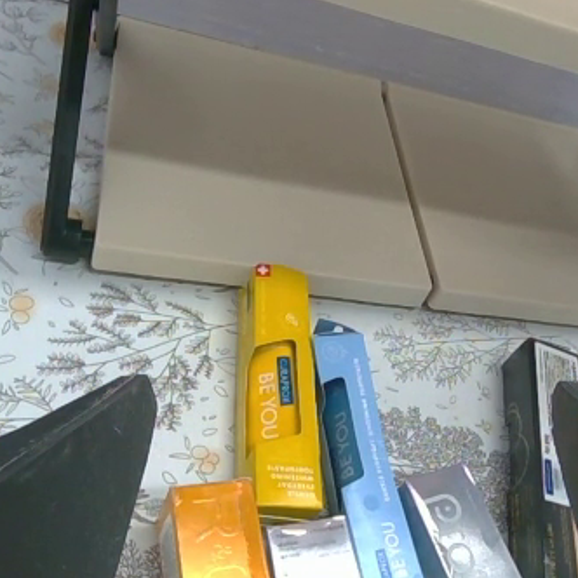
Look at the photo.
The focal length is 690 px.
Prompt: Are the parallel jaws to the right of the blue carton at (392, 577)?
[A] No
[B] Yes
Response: A

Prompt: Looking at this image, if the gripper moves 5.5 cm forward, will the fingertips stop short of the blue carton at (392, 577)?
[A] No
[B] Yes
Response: A

